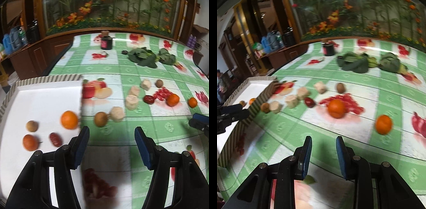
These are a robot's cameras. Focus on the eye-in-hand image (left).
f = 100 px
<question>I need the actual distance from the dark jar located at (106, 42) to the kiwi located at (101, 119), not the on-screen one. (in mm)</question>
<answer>366 millimeters.</answer>
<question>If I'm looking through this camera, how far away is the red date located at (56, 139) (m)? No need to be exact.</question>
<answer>0.15 meters.</answer>
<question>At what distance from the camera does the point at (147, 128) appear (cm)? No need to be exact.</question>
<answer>18 centimeters.</answer>
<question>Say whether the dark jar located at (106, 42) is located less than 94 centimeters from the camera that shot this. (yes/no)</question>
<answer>Yes.</answer>
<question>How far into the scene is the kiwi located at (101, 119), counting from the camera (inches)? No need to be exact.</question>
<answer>7 inches.</answer>
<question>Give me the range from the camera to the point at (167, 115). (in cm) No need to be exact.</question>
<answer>20 centimeters.</answer>
